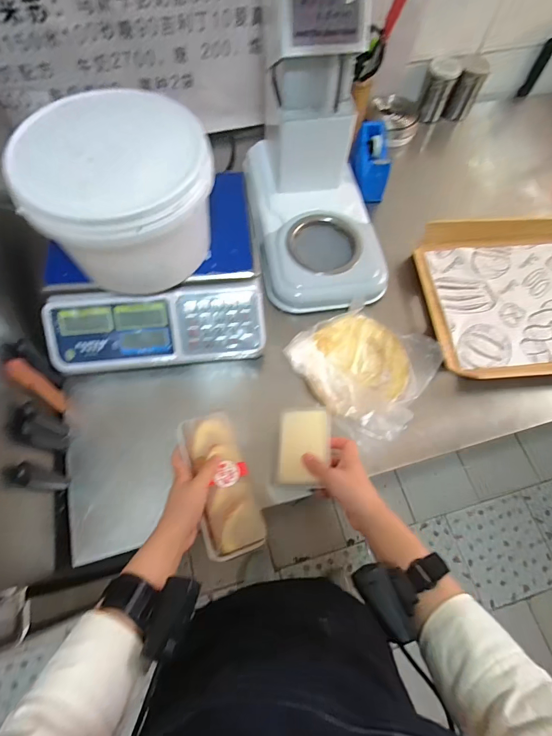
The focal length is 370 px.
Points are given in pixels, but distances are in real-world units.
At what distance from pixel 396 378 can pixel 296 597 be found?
16.23 inches

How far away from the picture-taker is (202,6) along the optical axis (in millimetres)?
645

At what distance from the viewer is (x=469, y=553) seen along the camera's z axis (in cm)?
122.1

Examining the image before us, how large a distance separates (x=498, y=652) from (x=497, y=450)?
1.190 m

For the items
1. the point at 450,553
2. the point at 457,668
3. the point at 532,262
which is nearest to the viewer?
the point at 457,668

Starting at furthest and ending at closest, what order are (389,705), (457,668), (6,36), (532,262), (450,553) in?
(450,553) > (532,262) > (6,36) > (457,668) > (389,705)

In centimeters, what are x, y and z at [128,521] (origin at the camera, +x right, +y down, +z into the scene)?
(-21.9, 22.7, 54.9)

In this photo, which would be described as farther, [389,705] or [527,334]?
[527,334]

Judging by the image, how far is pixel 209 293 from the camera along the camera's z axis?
0.580 meters

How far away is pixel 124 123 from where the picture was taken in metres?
0.466

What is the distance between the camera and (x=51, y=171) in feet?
1.386

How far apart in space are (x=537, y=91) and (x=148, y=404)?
4.090 feet

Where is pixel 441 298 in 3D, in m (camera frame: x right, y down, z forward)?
(0.308, -0.129, 0.690)

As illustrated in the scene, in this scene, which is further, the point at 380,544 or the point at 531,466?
the point at 531,466

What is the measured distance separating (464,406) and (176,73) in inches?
32.11

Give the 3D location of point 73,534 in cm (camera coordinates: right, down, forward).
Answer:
(-28.3, 23.2, 51.6)

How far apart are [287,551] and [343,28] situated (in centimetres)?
126.0

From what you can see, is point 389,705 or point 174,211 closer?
point 389,705

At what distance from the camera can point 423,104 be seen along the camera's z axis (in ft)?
2.867

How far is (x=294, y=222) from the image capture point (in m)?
0.680

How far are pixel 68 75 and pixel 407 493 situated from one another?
1.406 metres

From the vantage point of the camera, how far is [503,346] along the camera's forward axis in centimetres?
65.5

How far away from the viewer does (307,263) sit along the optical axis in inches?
26.79
